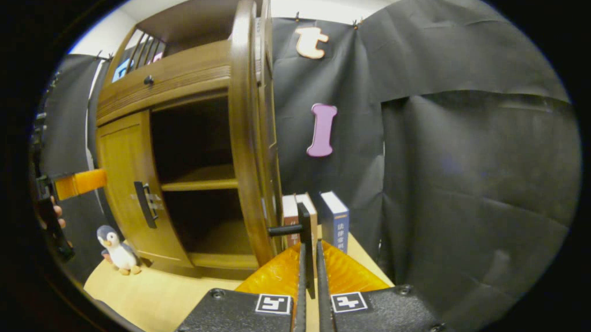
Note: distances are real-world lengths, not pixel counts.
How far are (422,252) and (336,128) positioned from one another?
0.958 m

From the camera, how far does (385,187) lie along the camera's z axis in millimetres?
1112

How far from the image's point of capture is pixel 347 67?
1.039 metres

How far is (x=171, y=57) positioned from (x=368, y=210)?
142.2cm

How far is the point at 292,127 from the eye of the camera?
1.051m

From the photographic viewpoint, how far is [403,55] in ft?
2.197

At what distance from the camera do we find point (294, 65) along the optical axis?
0.969 meters

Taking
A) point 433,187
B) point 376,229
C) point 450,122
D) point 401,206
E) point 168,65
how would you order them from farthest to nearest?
point 376,229 → point 401,206 → point 433,187 → point 450,122 → point 168,65

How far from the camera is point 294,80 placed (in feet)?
3.243

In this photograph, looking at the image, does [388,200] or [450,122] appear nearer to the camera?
[450,122]

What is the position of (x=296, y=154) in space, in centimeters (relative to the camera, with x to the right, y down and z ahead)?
(0.3, -7.6, 109.5)

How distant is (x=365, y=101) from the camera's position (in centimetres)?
108.6

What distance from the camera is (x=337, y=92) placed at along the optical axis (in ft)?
3.477

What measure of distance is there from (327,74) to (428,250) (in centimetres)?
126.0

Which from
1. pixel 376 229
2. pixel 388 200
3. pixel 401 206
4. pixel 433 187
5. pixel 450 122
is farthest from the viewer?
pixel 376 229

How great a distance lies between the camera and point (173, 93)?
33.2cm

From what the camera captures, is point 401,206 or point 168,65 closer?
point 168,65

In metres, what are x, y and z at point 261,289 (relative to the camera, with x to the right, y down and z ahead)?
(-0.019, 0.073, 0.076)

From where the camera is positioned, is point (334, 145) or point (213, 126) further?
point (334, 145)

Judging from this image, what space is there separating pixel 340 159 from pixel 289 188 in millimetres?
380

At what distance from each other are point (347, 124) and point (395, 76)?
465mm

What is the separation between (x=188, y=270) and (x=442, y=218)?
3.544 ft

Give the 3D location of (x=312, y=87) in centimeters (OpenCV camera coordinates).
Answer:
(9.6, -53.8, 102.7)
